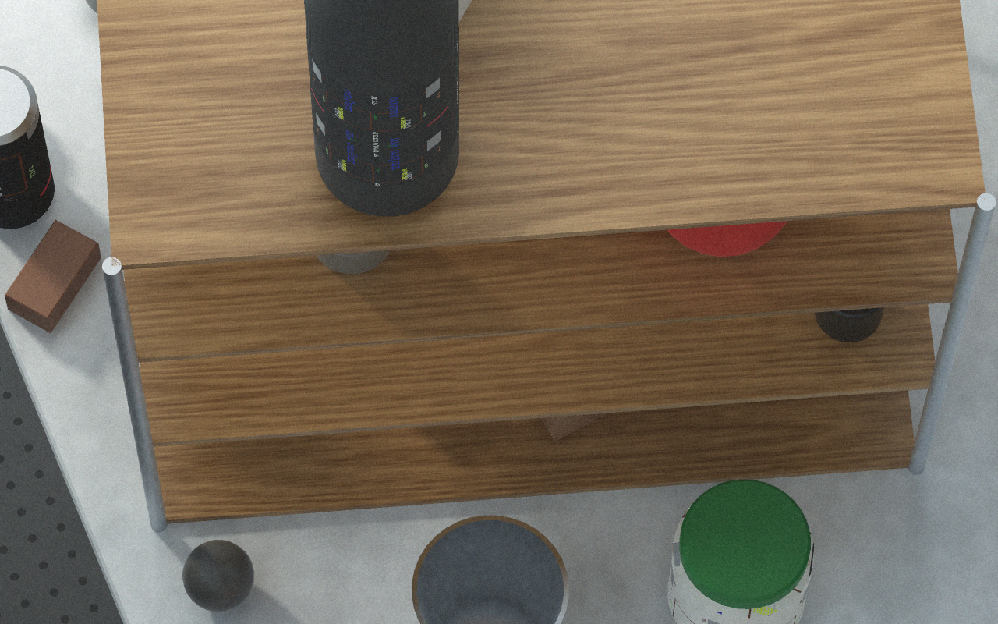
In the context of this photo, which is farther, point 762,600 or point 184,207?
point 762,600

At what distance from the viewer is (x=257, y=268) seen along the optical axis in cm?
255.6

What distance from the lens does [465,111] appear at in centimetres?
244.7

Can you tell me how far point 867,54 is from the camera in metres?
2.461

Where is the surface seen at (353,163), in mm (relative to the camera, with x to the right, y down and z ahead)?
(-74, -76, 2369)

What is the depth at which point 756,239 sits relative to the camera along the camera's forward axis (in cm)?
251.8

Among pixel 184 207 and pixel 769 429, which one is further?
pixel 769 429

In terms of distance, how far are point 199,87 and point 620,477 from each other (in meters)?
0.469

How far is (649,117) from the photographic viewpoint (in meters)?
2.447

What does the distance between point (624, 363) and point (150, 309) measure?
29.7 cm

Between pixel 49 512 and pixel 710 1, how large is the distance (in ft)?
4.689

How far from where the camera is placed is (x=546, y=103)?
2.449 meters

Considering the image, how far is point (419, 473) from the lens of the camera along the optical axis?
2795mm

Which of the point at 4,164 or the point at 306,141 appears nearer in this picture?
the point at 306,141

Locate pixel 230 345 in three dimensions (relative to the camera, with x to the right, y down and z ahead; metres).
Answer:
(-0.147, 0.018, 2.539)

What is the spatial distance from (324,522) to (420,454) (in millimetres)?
71

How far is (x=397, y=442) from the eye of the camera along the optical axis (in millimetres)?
2802
